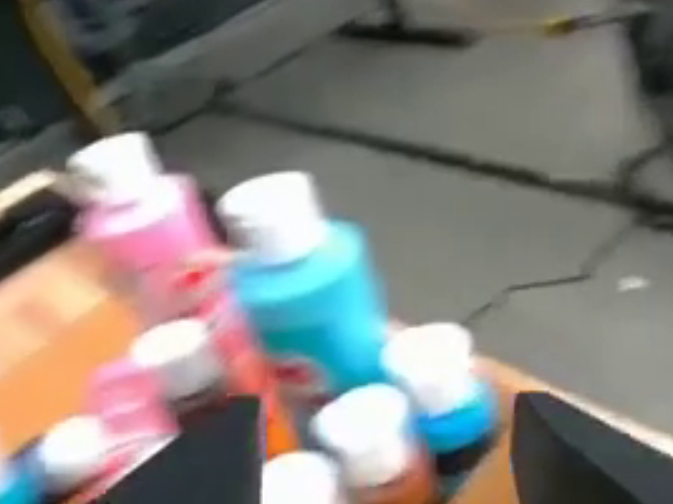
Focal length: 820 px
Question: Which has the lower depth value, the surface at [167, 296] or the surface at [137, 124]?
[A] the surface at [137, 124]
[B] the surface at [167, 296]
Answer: B

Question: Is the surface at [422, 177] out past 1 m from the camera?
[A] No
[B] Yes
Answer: B

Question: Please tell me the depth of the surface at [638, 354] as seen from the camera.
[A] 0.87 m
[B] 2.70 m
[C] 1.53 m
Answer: C

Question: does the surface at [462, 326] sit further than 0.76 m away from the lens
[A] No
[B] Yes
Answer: B

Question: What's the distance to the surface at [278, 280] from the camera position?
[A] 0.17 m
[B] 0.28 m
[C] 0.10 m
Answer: B

